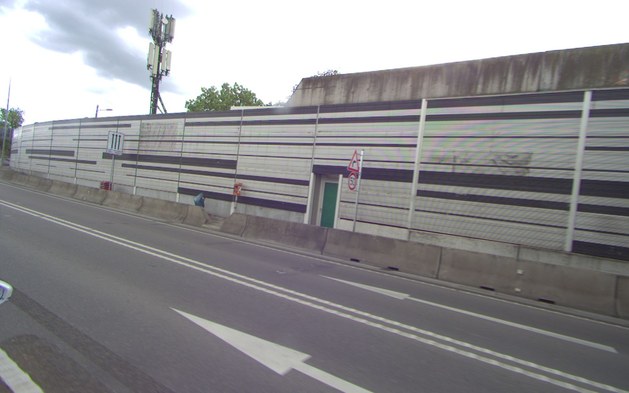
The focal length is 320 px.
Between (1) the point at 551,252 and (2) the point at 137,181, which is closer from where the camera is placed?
(1) the point at 551,252

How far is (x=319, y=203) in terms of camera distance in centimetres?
1289

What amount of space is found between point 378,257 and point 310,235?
249 cm

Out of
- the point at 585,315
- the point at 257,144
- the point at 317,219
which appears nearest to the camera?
the point at 585,315

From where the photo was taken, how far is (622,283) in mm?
6741

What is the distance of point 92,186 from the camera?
21.3 meters

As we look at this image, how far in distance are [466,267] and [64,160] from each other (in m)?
27.6

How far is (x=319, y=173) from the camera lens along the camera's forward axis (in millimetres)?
12164

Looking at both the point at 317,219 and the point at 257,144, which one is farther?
the point at 257,144

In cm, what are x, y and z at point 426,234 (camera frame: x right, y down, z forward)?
(345, 88, 1010)

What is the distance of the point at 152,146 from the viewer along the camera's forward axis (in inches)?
706

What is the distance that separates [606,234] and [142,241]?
38.7 ft

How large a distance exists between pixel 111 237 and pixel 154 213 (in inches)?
273

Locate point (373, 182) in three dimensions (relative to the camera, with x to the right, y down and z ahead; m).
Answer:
(1.96, -0.76, 11.06)

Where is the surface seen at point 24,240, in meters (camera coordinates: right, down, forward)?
(-6.22, 0.72, 6.90)

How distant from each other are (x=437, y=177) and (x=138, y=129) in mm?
16902

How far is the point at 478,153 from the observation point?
31.0ft

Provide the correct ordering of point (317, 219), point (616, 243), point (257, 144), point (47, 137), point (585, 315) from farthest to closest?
point (47, 137)
point (257, 144)
point (317, 219)
point (616, 243)
point (585, 315)

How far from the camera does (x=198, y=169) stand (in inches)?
623

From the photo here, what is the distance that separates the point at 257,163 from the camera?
1382cm

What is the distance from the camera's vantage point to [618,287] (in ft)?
22.2

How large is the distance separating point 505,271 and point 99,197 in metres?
19.7
